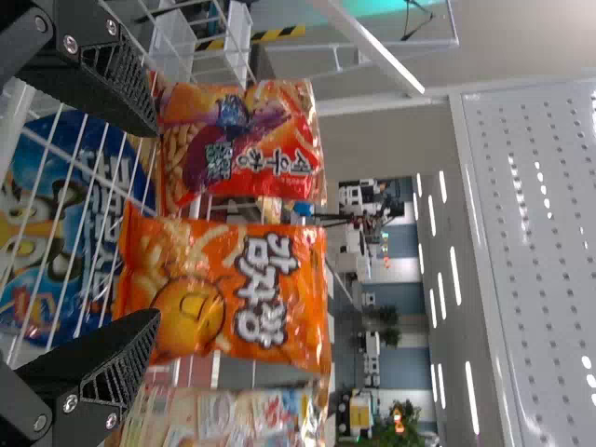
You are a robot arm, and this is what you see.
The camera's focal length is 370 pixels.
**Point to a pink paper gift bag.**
Can't see any pink paper gift bag

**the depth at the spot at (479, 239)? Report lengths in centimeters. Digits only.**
39.4

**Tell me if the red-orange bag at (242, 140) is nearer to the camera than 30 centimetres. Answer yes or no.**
No

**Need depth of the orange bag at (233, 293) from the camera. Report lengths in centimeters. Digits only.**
34.9

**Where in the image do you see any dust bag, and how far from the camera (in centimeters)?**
No dust bag visible

